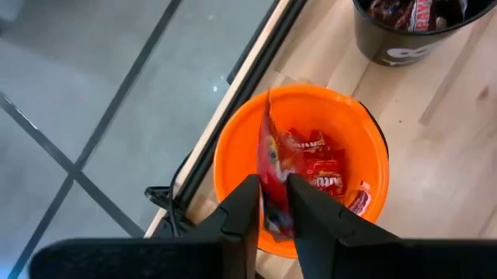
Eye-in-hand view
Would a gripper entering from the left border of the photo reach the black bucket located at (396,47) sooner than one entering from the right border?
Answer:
no
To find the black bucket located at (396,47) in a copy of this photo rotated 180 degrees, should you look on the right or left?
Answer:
left
